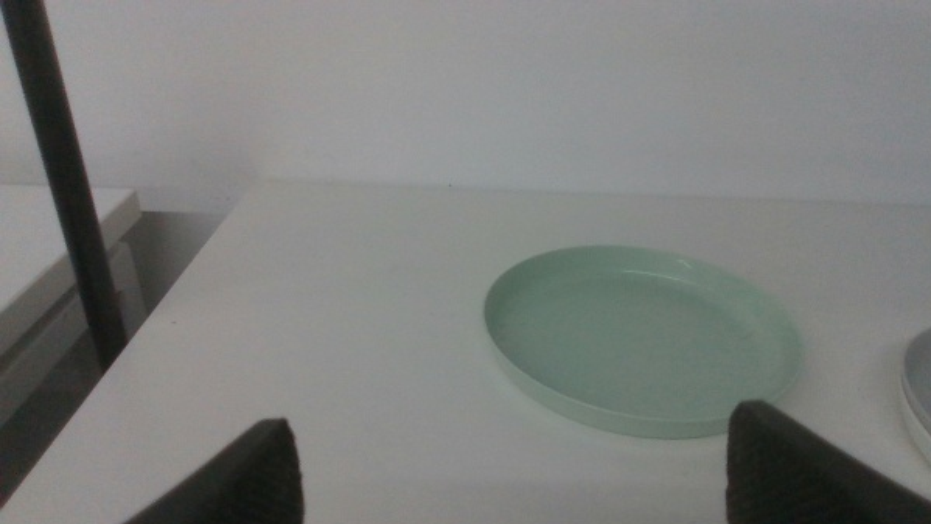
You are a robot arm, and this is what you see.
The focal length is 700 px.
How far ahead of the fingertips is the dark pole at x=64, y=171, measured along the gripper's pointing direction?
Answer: 0.264 m.
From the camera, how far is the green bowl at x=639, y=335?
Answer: 0.429 m.
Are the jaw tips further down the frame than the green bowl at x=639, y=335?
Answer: Yes.
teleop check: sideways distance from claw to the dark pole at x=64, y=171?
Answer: Left by 0.229 m.
